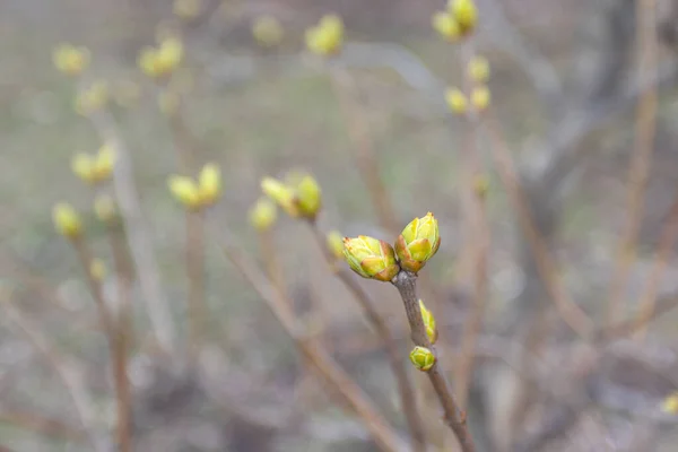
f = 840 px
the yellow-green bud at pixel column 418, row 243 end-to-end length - 1.3 cm
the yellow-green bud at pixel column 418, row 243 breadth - 0.8 cm
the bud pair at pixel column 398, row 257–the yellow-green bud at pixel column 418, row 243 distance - 0.5 cm
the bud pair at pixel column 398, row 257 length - 2.0 cm
